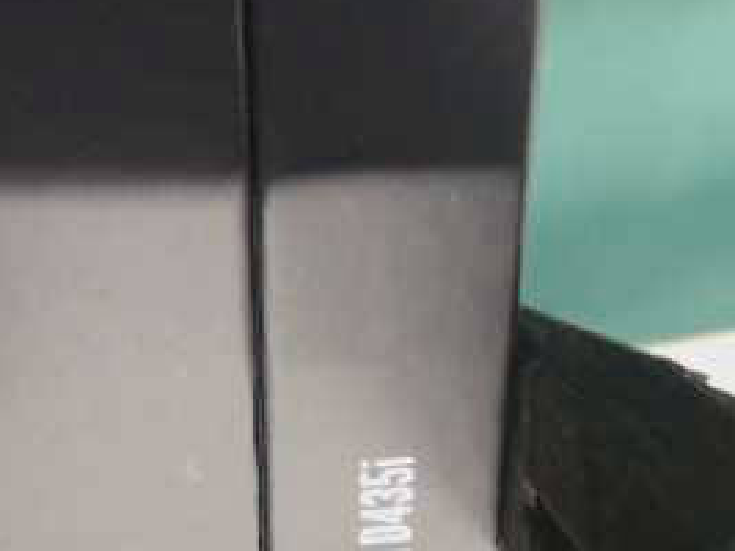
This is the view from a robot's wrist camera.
the box at (183, 315) camera depth (centimeters): 14.3
camera depth of the surface at (246, 436) (centimeters): 15.1
the surface at (386, 73) depth (centimeters): 13.2
camera range to the surface at (375, 26) (centimeters): 12.9
the surface at (81, 392) distance to camera (centimeters): 14.6
camera range to the surface at (667, 78) (centimeters): 52.2
